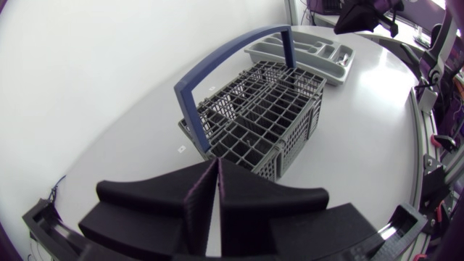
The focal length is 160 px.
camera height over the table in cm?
around 27.5 cm
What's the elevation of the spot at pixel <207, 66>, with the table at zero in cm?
around 21.2 cm
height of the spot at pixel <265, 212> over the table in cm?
around 23.0 cm
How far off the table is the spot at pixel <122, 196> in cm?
around 24.3 cm
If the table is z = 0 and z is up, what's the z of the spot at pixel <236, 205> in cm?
around 23.4 cm
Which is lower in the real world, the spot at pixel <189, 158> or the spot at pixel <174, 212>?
the spot at pixel <189, 158>
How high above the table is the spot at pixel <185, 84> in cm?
around 20.7 cm
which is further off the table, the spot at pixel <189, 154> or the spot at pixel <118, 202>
the spot at pixel <118, 202>
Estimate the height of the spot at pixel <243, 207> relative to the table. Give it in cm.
around 23.3 cm
